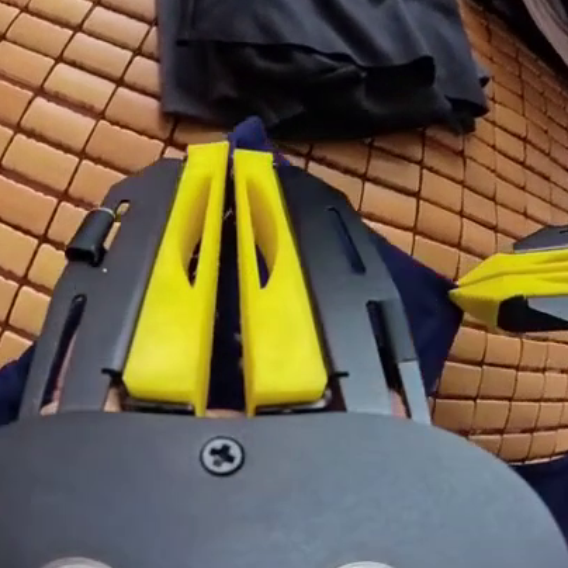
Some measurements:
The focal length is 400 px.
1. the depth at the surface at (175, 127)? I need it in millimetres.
222 mm
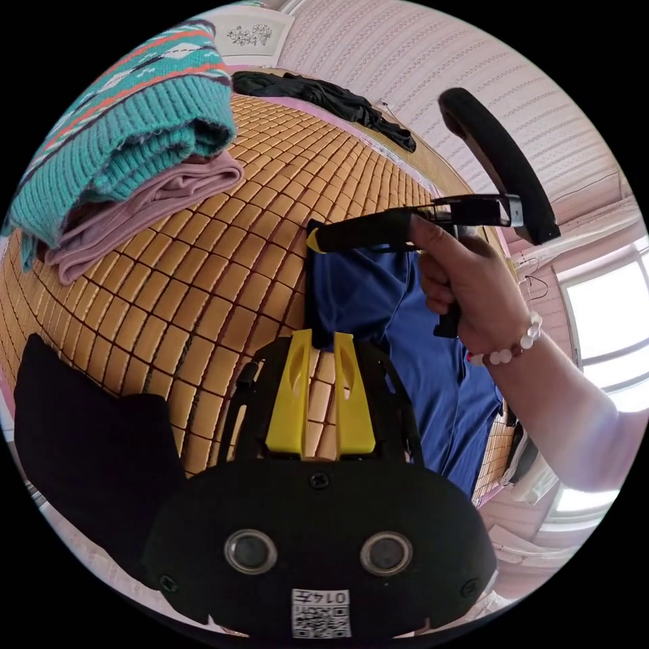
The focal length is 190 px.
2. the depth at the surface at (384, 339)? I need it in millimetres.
261 mm
